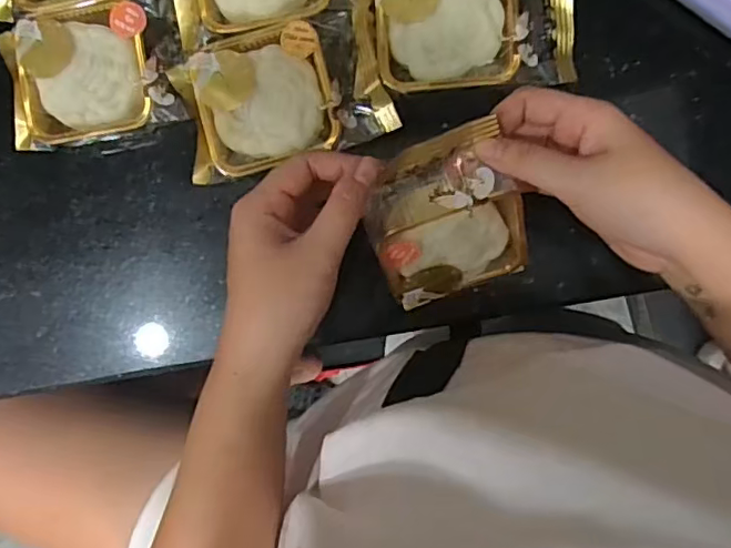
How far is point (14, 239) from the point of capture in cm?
45.7

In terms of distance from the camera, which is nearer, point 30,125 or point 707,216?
point 707,216

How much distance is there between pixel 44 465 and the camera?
0.58 metres

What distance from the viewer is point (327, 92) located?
40.9cm

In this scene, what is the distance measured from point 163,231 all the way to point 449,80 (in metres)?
0.23

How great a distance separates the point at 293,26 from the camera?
0.40 meters

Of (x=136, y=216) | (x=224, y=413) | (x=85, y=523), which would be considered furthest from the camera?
(x=85, y=523)

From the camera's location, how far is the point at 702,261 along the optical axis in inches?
12.49

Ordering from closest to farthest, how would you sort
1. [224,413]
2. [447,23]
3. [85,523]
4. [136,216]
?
1. [224,413]
2. [447,23]
3. [136,216]
4. [85,523]

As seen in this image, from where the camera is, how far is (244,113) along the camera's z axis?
16.13 inches

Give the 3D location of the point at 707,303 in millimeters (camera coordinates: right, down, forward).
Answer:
(168, 14, 324)

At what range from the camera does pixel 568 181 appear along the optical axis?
0.33 meters

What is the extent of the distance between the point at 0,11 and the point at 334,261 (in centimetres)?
31.5

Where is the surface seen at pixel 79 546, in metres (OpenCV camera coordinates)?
(-0.264, 0.249, 0.590)

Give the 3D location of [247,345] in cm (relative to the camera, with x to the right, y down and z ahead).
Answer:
(-5.9, 3.5, 31.5)

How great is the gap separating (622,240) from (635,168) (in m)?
0.04

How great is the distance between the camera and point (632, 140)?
322 millimetres

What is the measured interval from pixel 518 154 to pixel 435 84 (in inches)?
4.05

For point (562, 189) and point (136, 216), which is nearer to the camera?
point (562, 189)

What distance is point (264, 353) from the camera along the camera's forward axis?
315 millimetres

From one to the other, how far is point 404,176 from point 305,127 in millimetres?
96

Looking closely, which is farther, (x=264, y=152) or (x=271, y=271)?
(x=264, y=152)

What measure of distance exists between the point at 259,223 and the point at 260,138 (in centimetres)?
11.1
